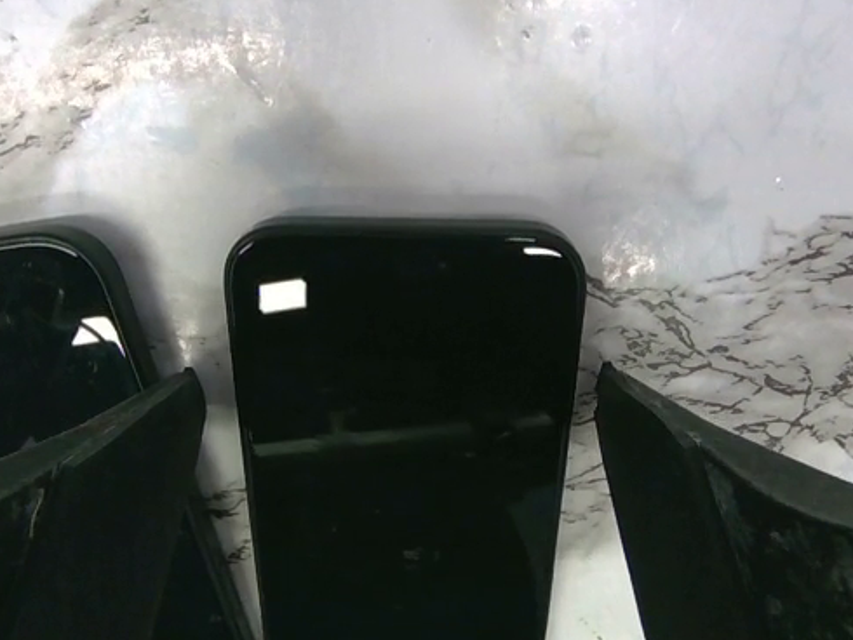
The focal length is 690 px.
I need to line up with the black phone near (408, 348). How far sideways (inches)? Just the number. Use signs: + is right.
+0.1
